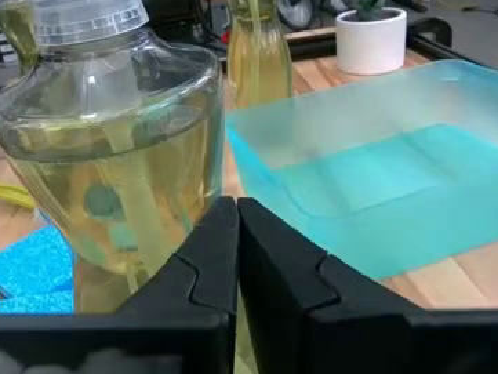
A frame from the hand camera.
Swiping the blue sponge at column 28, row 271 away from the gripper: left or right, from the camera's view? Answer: Left
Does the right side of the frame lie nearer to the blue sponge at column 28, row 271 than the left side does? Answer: No
